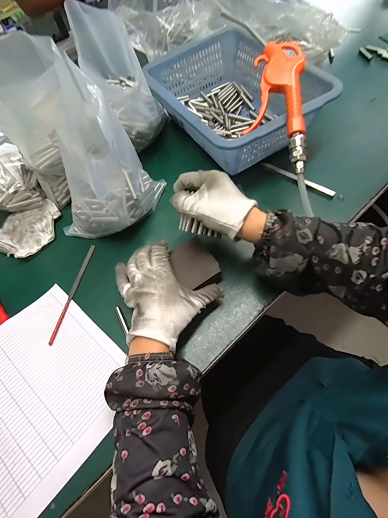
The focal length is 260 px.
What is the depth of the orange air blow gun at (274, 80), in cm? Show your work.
Edge pixels: (296, 43), (296, 173)
True size: about 17.9 cm
Apparent size = 173 - 43 = 130 px
Distance from the camera = focal length * true size / apparent size = 260 * 17.9 / 130 = 35.8 cm
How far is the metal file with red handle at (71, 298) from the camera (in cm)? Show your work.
Edge pixels: (94, 245), (49, 345)
True size: about 16.4 cm
Apparent size = sqrt((94 - 49)^2 + (345 - 245)^2) = 110 px
Distance from the camera = focal length * true size / apparent size = 260 * 16.4 / 110 = 38.8 cm
